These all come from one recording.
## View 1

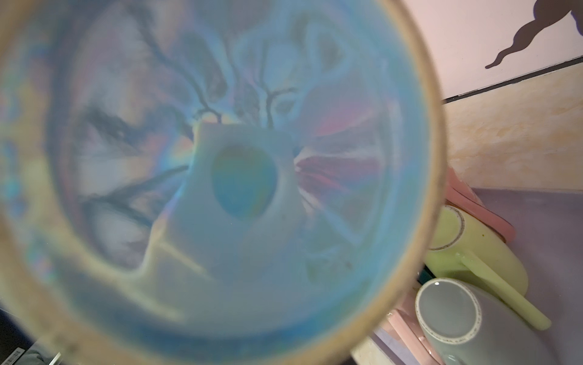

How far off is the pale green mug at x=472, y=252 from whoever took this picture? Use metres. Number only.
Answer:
0.210
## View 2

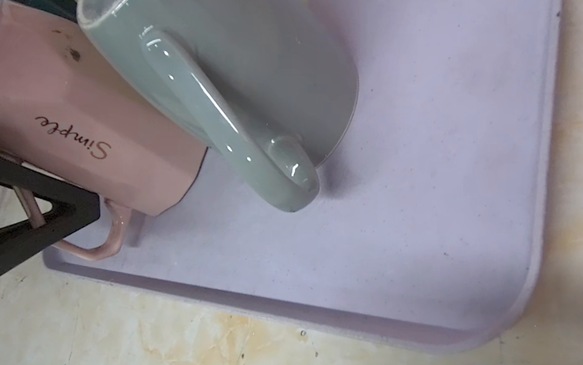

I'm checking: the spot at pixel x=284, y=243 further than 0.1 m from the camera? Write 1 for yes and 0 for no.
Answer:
1
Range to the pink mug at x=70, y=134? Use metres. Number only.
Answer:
0.248
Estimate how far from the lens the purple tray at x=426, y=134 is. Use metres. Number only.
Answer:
0.183
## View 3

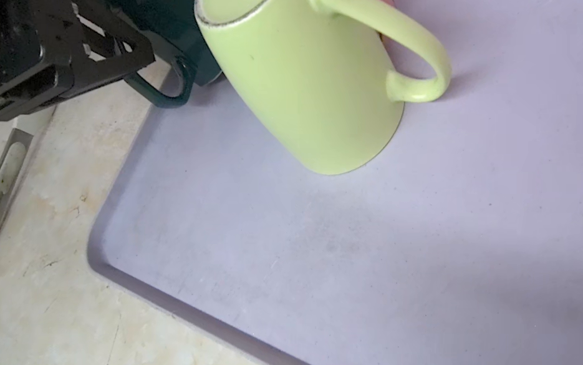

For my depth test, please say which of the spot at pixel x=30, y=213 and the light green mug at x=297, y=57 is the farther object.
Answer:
spot at pixel x=30, y=213
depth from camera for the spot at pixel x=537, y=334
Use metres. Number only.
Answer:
0.163
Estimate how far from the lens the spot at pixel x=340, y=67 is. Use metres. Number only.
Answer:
0.217
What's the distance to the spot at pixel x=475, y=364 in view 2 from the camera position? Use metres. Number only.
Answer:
0.138
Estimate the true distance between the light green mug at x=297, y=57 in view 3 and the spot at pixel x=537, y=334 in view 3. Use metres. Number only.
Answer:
0.161
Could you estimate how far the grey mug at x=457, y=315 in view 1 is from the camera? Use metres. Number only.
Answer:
0.181
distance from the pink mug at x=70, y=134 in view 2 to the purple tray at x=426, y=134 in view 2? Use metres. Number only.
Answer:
0.185
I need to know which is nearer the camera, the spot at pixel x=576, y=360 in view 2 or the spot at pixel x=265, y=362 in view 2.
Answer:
spot at pixel x=576, y=360 in view 2
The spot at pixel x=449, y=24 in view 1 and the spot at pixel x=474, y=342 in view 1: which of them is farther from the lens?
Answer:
spot at pixel x=449, y=24 in view 1
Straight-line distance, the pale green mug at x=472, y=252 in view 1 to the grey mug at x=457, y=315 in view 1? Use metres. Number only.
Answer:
0.065
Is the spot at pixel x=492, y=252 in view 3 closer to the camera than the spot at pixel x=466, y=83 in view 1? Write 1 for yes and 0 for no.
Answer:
1
